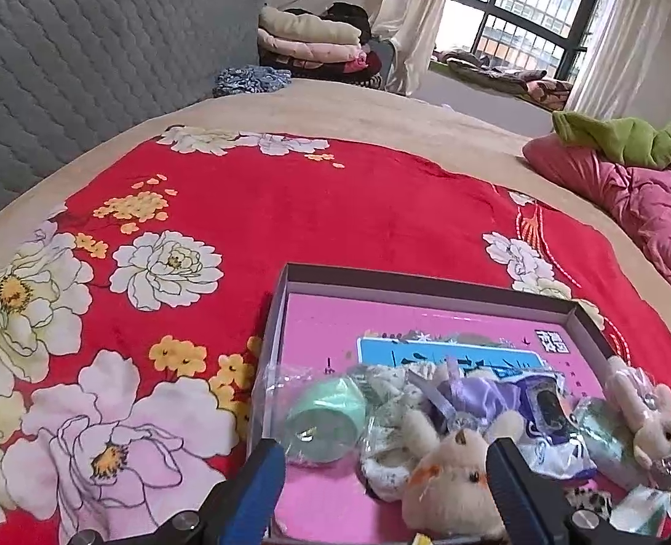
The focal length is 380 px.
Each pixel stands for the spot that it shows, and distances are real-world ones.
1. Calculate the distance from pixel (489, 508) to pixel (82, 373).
Roughly 26.3 cm in a straight line.
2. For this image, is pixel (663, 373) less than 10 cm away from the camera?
no
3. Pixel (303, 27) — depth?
Close to 150.3 cm.
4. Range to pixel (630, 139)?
About 79.9 cm from the camera.
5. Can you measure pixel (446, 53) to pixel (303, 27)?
Best guess: 159.7 cm.
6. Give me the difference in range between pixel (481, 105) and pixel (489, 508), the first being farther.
It's 238.5 cm farther away.
